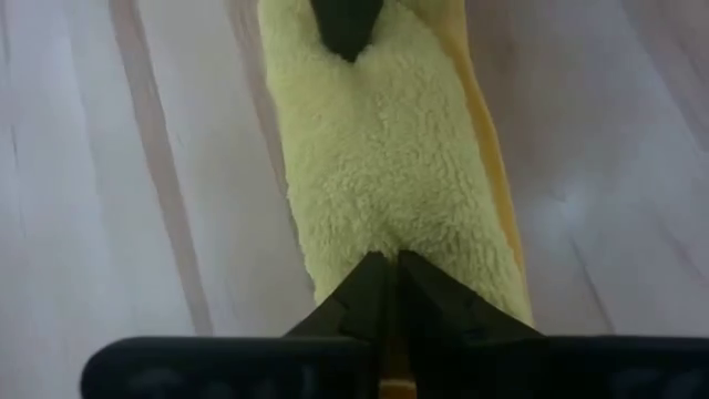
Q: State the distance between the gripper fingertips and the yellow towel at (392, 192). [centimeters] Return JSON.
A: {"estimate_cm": 2.2}
